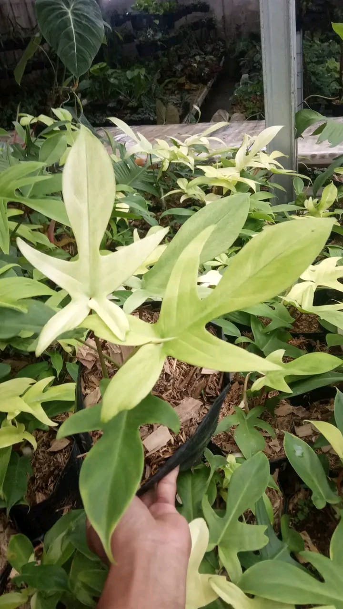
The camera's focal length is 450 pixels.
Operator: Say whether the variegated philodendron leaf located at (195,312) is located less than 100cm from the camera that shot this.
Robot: Yes.
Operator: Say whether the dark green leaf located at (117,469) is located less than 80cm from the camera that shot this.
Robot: Yes.
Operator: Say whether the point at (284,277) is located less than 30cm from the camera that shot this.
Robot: No.
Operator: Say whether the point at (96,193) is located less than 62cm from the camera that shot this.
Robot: Yes.
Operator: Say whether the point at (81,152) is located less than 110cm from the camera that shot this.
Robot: Yes.
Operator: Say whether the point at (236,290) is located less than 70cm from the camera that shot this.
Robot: Yes.
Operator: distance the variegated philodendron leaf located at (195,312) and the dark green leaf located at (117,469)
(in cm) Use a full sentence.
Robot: As the crow flies, the variegated philodendron leaf located at (195,312) to the dark green leaf located at (117,469) is 18.9cm.
